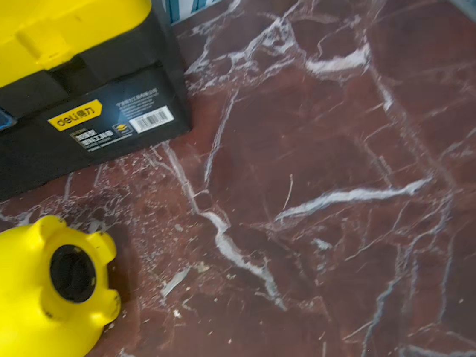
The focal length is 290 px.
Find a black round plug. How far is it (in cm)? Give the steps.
Location: (71, 274)
Endpoints: (50, 274), (96, 274)
Size in the image = 96 - 50 = 46 px
Actual size ≈ 3.5 cm
Depth = focal length * actual size / size in the image = 290 * 3.5 / 46 = 22.1 cm
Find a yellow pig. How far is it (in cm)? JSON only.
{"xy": [16, 308], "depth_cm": 19.1}
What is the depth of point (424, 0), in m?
0.311
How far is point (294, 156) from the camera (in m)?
0.282
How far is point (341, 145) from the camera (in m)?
0.273
